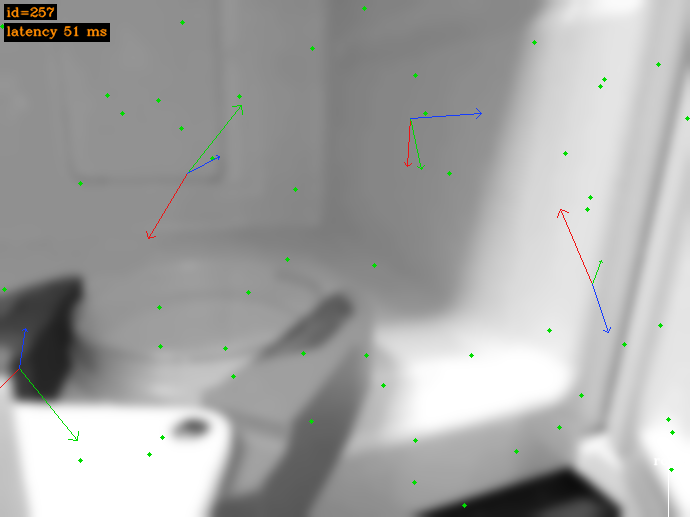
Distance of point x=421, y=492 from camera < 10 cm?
No
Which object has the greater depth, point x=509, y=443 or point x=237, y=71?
point x=237, y=71
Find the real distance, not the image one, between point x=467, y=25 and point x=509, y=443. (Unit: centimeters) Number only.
16.2
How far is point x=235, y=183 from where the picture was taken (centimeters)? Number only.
33.7
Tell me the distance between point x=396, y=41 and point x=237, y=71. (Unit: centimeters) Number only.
12.0
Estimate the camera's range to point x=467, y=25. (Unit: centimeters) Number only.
20.1
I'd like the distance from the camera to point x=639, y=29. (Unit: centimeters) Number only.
13.6
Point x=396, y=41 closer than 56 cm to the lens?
Yes
